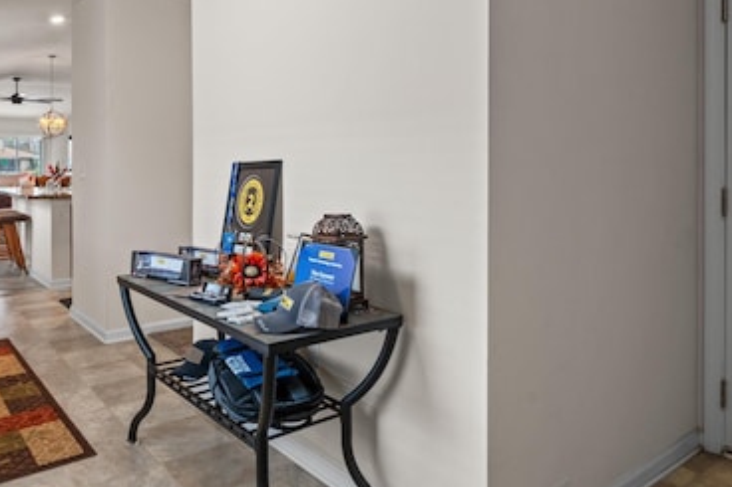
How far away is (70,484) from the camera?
7.74 ft

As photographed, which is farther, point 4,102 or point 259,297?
point 4,102

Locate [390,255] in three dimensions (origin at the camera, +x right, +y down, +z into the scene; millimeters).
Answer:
(74, 34, 2102)

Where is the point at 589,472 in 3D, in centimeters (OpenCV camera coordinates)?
(75, 77, 229)

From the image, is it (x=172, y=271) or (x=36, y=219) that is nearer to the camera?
(x=172, y=271)

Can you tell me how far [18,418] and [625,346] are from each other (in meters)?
2.72

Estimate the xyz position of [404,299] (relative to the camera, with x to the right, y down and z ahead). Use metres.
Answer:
(0.12, 0.18, 2.09)

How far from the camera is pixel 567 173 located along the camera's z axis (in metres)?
2.07

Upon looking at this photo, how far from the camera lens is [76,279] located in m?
4.56

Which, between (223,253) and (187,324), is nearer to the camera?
(223,253)

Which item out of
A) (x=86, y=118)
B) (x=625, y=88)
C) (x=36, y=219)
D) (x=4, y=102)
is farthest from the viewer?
(x=4, y=102)

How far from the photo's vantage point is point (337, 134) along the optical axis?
2.27m

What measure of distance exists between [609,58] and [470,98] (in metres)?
0.71

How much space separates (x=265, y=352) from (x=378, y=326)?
15.3 inches

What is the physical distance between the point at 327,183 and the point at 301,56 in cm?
54

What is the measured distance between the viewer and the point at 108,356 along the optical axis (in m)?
3.82

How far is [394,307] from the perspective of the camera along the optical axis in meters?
2.11

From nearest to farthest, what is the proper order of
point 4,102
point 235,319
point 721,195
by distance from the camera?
point 235,319, point 721,195, point 4,102

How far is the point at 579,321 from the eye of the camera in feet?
7.18

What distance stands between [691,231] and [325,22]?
5.76 feet

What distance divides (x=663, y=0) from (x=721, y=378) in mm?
1590

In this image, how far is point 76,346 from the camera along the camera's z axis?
4.00 m

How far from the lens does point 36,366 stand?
3.61m
